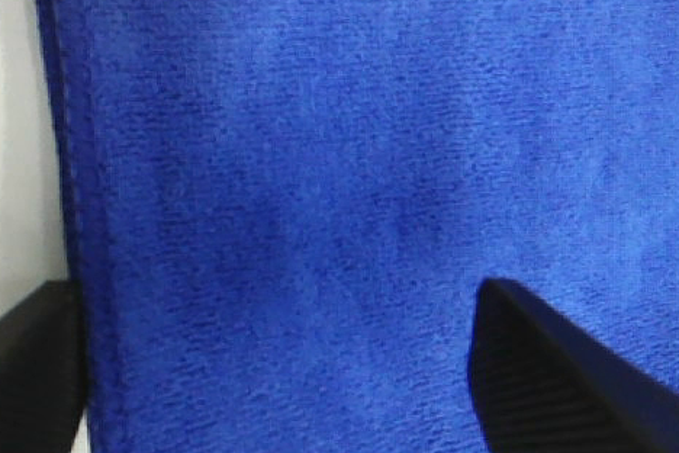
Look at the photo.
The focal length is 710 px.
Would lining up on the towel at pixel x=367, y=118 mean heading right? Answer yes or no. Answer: Yes
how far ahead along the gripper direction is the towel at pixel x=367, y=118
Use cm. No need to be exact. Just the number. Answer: 3
